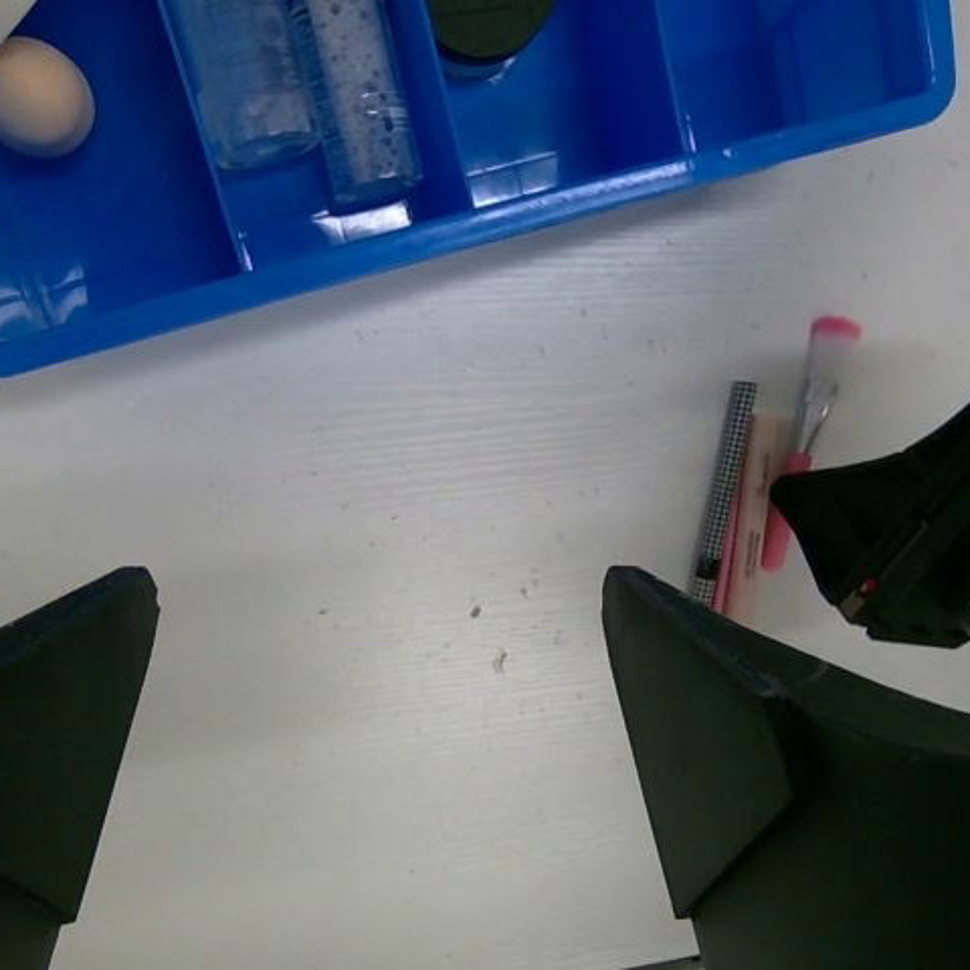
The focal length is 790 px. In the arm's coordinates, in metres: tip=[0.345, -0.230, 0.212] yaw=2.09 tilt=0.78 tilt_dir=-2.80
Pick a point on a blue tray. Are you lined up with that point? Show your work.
Blue tray: at (104, 247)
Spot straight below the gripper: (316, 476)
Error right in the picture ~ -0.082 m
Error up in the picture ~ 0.094 m
Picture right, in the arm's axes = (cos(yaw), sin(yaw)) = (cos(2.09), sin(2.09)) = (-0.496, 0.868)
Picture up, in the arm's axes = (-sin(yaw), cos(yaw)) = (-0.868, -0.496)
Move = error right * picture right + error up * picture up = -0.082 * (-0.496, 0.868) + 0.094 * (-0.868, -0.496) = (-0.041, -0.118) m
Goal = tip + move = (0.345, -0.230) + (-0.041, -0.118) = (0.304, -0.348) m
Distance to move = sqrt((-0.041)**2 + (-0.118)**2) = 0.125 m
Lined up (within 0.02 m)? 0.125 >= 0.02, so no
